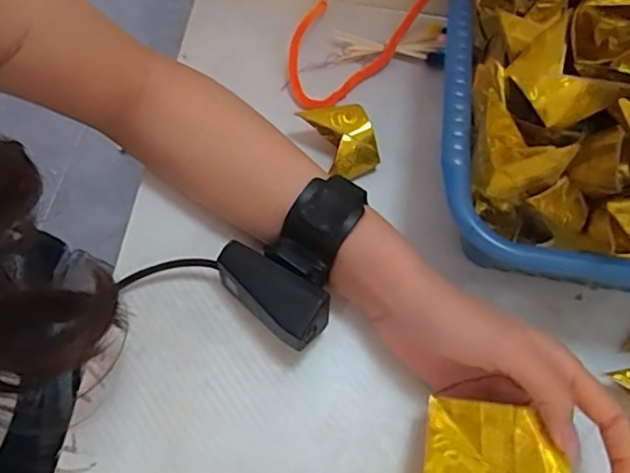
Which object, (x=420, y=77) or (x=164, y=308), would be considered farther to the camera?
(x=420, y=77)

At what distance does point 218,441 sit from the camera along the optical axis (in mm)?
332

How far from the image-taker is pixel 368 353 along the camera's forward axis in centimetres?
35.2

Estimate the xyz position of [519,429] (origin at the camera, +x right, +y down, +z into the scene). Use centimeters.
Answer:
(9.9, 9.3, 28.4)

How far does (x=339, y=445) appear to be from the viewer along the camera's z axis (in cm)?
33.1

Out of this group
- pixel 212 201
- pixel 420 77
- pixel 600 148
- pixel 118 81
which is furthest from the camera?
pixel 420 77

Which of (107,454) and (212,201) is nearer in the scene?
(107,454)

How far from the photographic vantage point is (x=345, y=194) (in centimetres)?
32.7

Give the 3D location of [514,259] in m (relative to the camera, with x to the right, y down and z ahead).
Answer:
(0.103, 0.012, 0.295)

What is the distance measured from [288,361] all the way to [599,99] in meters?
0.229

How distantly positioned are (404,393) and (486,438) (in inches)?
2.35

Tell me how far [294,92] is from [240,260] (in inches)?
5.95

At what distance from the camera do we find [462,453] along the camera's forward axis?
0.295m

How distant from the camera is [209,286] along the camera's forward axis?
36.5 centimetres

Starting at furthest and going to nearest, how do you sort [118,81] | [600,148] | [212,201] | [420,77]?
[420,77], [212,201], [118,81], [600,148]

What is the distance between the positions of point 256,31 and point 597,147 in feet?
0.965

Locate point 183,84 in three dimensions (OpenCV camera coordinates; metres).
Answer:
(-0.081, -0.094, 0.346)

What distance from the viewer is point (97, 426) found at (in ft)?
1.082

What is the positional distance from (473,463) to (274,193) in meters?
0.178

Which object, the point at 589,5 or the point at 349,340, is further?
the point at 349,340

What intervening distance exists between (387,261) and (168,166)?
15.0cm

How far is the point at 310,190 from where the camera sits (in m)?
0.332

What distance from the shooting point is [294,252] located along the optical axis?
0.339 m
